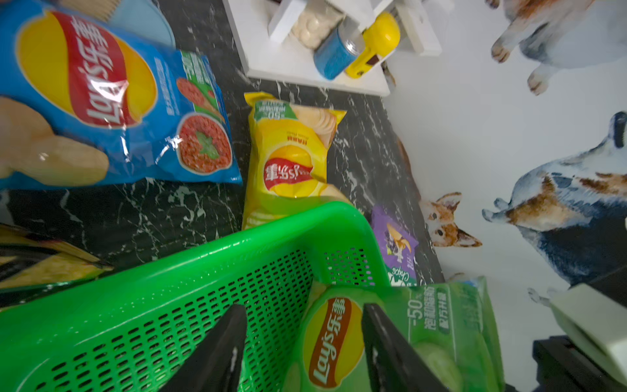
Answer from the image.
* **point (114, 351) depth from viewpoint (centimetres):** 18.9
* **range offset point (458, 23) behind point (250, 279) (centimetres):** 24.9
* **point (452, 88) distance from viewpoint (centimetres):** 56.1
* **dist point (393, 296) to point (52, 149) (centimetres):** 31.8
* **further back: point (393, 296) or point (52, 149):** point (393, 296)
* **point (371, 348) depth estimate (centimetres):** 8.9
